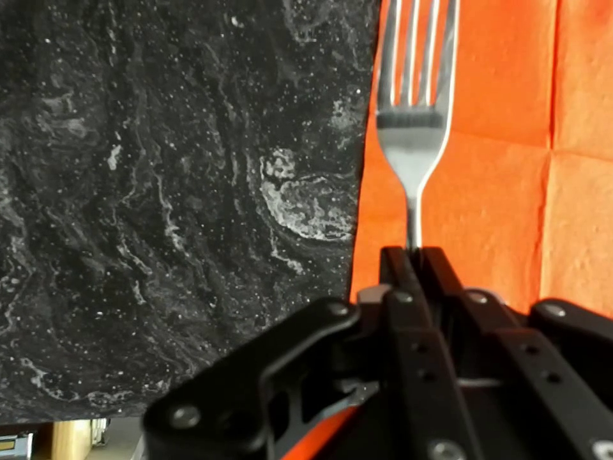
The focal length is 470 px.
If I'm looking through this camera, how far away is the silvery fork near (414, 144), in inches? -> 6.8
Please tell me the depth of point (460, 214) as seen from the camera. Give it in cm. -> 27.8
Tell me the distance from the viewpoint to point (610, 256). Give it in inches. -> 11.7
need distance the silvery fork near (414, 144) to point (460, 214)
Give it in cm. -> 12.1
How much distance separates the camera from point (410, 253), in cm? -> 16.6
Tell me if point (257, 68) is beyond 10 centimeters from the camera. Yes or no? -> yes
